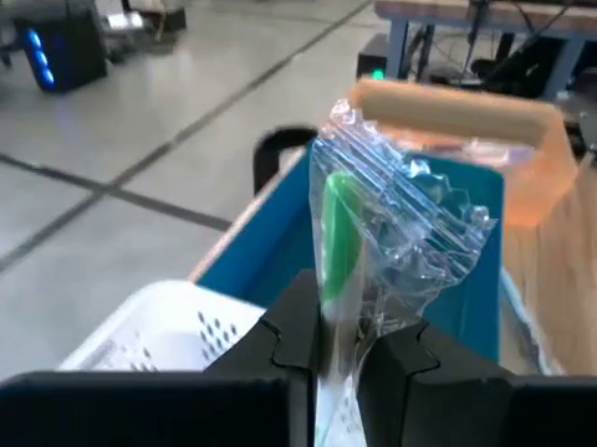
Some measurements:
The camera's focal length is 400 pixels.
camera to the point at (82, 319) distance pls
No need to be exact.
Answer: roughly 1.4 meters
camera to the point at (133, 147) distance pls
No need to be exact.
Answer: roughly 2.3 meters
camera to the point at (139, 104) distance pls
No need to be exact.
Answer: roughly 2.8 meters
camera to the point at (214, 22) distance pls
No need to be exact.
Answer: roughly 4.6 meters
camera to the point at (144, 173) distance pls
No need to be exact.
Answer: roughly 2.1 meters
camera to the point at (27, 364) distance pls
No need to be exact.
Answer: roughly 1.2 meters
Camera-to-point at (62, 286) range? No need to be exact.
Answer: roughly 1.5 meters
